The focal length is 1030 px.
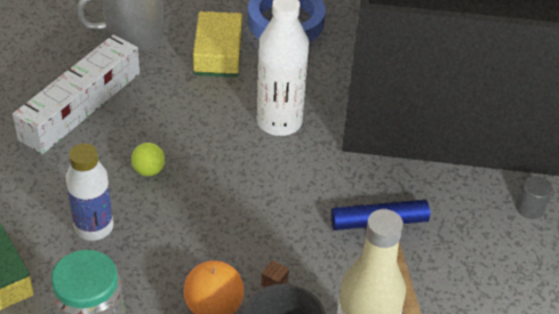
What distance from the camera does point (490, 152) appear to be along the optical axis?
4.106 feet

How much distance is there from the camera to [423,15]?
1.119m

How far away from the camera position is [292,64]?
3.984 ft

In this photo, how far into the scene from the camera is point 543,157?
4.089 feet

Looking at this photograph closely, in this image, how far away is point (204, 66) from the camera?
1.355 metres

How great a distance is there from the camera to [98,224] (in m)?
1.150

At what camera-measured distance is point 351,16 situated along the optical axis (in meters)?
1.465

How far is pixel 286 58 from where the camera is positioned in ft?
3.956

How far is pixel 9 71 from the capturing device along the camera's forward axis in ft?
4.459
